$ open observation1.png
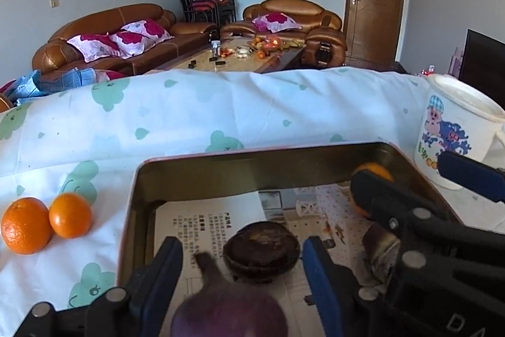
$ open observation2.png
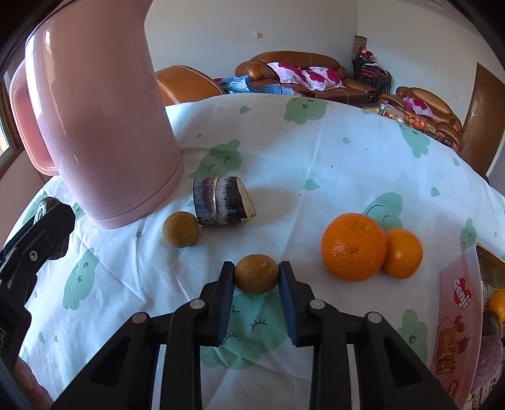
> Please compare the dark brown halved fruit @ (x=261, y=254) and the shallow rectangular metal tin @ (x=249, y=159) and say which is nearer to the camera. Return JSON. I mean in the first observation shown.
{"estimate": "dark brown halved fruit"}
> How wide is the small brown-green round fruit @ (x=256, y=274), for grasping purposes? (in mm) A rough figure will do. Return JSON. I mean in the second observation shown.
{"estimate_mm": 26}
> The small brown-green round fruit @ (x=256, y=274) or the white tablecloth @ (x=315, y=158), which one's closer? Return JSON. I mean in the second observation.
{"estimate": "small brown-green round fruit"}
